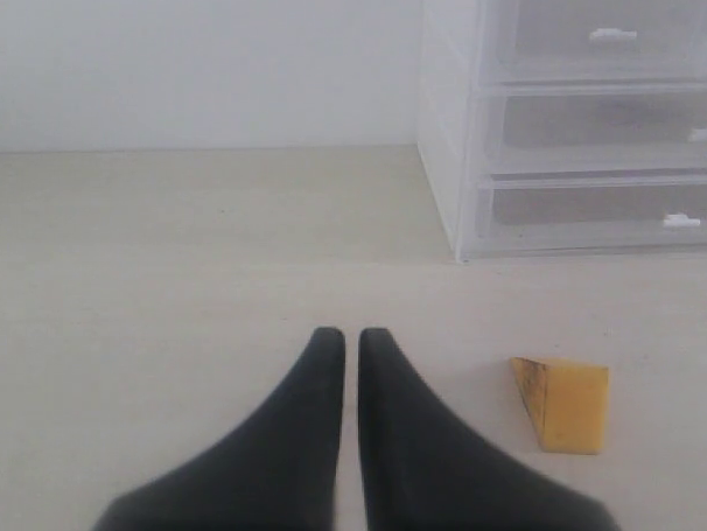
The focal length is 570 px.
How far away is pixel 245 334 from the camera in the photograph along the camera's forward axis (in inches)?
16.25

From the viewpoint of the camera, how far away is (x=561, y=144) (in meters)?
0.437

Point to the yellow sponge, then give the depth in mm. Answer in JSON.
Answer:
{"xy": [565, 403], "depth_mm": 321}

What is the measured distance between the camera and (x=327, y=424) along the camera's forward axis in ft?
0.262

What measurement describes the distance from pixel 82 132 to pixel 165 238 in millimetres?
219

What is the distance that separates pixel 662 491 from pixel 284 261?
30.7 cm

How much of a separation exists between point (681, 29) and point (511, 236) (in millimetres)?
189

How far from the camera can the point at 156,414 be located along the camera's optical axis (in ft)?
1.169

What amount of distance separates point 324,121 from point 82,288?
1.028ft

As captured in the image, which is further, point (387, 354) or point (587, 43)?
point (587, 43)

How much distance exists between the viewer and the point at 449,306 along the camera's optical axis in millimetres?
435

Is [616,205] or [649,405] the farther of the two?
[616,205]

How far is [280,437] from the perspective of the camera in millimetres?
75

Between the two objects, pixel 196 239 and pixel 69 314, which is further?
pixel 196 239

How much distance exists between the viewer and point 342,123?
642mm

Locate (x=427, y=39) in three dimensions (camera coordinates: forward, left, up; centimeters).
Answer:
(55.3, -7.3, 22.1)

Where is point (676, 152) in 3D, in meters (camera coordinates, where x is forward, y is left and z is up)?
(0.438, -0.247, 0.087)

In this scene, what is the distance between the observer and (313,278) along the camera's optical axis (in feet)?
1.524
